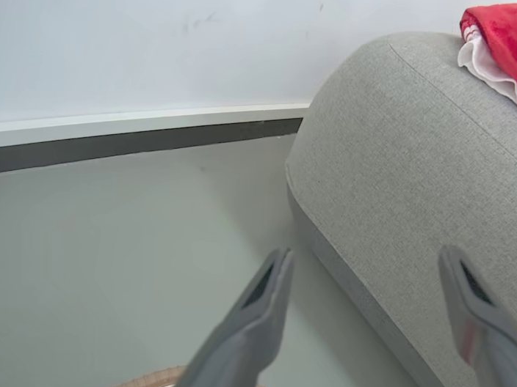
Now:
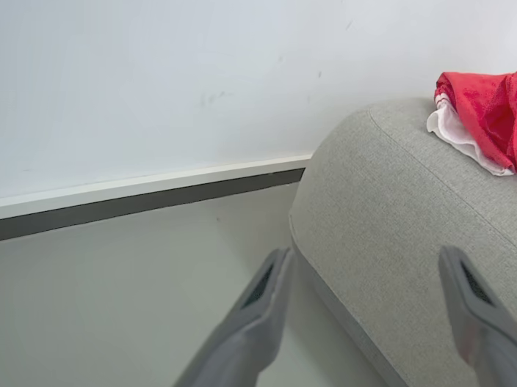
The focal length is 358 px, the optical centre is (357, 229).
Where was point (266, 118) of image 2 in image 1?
[259, 54]
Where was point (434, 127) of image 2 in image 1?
[466, 61]
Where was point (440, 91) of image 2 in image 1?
[467, 25]
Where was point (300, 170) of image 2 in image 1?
[296, 120]
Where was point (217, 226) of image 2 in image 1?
[201, 177]
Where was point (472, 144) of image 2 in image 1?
[511, 81]
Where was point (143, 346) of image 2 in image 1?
[116, 308]
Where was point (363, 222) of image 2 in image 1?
[378, 170]
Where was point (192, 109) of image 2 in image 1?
[173, 33]
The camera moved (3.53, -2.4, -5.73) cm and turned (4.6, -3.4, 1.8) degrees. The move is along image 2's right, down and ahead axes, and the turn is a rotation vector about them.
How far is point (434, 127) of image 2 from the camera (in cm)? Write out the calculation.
Same point in image 1: (466, 61)
Lens distortion: small
Corrected for the turn = (466, 61) rotated by (-4.6, 3.4, -1.8) degrees = (481, 88)
Disparity in x = 481 - 434 = 47 px
Pixels from centre = 481 - 357 = 124 px
Depth = (focal length * move right - pixels from centre * move ahead) / disparity = (358 * 3.53 - 124 * (-5.73)) / 47 = (1263.74 - (-710.52)) / 47 = 1974.26 / 47 = 42.0 cm
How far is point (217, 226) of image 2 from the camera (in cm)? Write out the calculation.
Same point in image 1: (201, 177)
Lens distortion: small
Corrected for the turn = (201, 177) rotated by (-4.6, 3.4, -1.8) degrees = (226, 211)
Disparity in y = 211 - 226 = -15 px
Pixels from centre = 211 - 229 = -18 px
Depth = (focal length * move down - pixels from centre * move ahead) / disparity = (358 * (-2.4) - (-18) * (-5.73)) / (-15) = (-859.2 - 103.14) / (-15) = -962.34 / (-15) = 64.2 cm
